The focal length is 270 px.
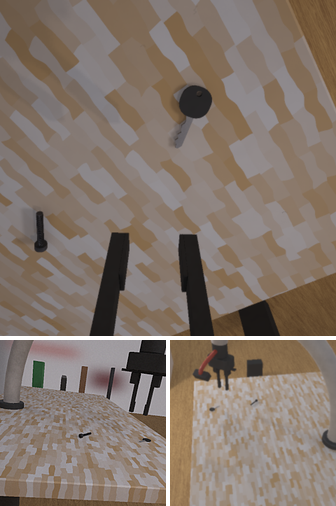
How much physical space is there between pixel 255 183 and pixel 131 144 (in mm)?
104

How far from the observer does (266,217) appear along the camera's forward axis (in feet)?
0.775

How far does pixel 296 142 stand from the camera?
7.97 inches

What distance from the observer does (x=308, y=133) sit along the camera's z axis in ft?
0.654

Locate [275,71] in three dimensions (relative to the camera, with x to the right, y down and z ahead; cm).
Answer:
(7.0, -6.3, 17.8)

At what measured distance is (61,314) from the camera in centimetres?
30.1

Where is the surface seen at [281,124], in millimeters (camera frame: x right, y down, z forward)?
(81, -31, 196)

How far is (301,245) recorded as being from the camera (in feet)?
0.827

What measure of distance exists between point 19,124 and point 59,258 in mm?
139

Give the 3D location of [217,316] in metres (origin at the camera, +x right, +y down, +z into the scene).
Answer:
(0.055, 0.168, 0.304)

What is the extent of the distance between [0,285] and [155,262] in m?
0.171

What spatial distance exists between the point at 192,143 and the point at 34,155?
4.85 inches

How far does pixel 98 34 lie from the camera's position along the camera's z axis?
0.540 feet

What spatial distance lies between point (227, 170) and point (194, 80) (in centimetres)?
7.5

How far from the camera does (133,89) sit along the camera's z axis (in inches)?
7.15

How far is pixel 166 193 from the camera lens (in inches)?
8.78

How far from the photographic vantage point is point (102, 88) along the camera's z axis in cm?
18.1
